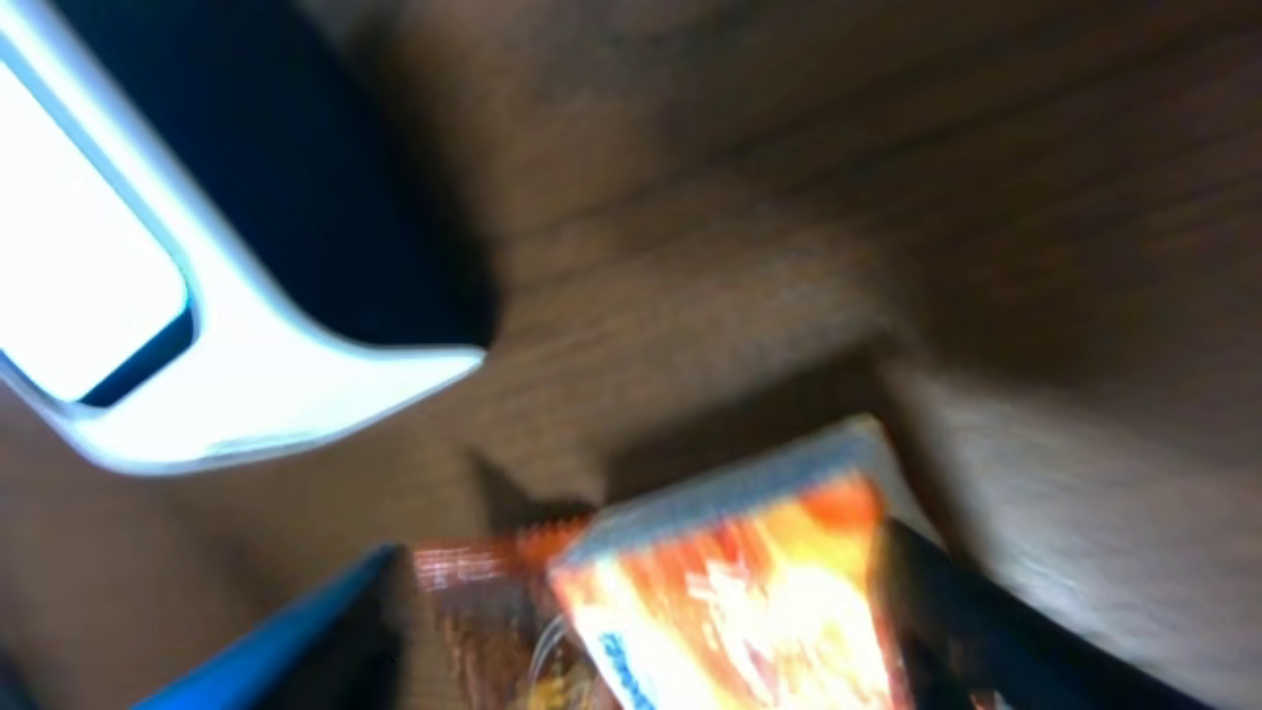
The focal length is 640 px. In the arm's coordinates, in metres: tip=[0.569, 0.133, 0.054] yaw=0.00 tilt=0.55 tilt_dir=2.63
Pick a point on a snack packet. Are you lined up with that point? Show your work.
Snack packet: at (712, 580)
Spot straight below the gripper: (691, 522)
Error right in the image ≈ 0.004 m
Error up in the image ≈ -0.010 m
Image right, in the arm's axes = (cos(yaw), sin(yaw)) = (cos(0.00), sin(0.00)) = (1.000, 0.000)
Image up, in the arm's axes = (-sin(yaw), cos(yaw)) = (0.000, 1.000)
Move = error right × image right + error up × image up = 0.004 × (1.000, 0.000) + (-0.010) × (0.000, 1.000) = (0.004, -0.010) m
Target = tip + move = (0.569, 0.133) + (0.004, -0.010) = (0.573, 0.123) m
Length of the move = √(0.004² + (-0.010)²) = 0.011 m
Lined up (within 0.02 m)? 0.011 < 0.02, so yes
